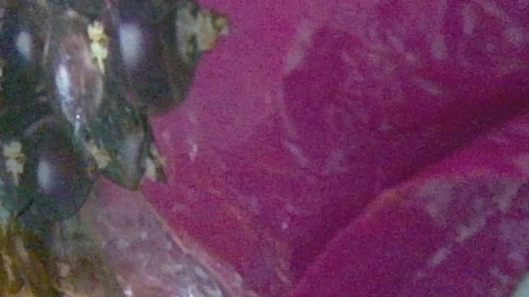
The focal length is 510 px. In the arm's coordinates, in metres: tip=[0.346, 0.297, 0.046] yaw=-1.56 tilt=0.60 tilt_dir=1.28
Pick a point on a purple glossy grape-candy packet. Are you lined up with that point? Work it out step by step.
Purple glossy grape-candy packet: pixel (401, 136)
Spot straight below the gripper: (230, 276)
Error right in the image ≈ 0.035 m
Error up in the image ≈ 0.045 m
Image right, in the arm's axes = (cos(yaw), sin(yaw)) = (cos(-1.56), sin(-1.56)) = (0.011, -1.000)
Image up, in the arm's axes = (-sin(yaw), cos(yaw)) = (1.000, 0.011)
Move = error right × image right + error up × image up = 0.035 × (0.011, -1.000) + 0.045 × (1.000, 0.011) = (0.045, -0.035) m
New position = tip + move = (0.346, 0.297) + (0.045, -0.035) = (0.391, 0.262) m
Distance to move = √(0.045² + (-0.035)²) = 0.057 m
Lined up (within 0.02 m)? 0.057 ≥ 0.02, so no
